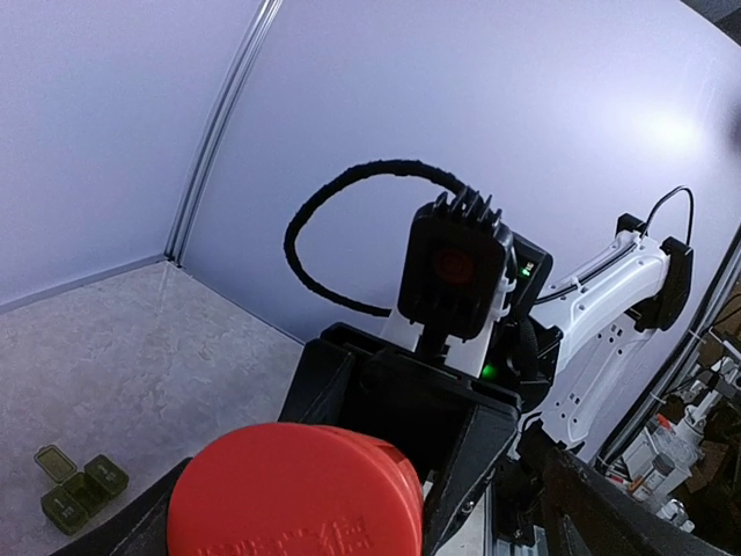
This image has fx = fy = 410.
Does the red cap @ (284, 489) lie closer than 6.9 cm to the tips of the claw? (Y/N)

Y.

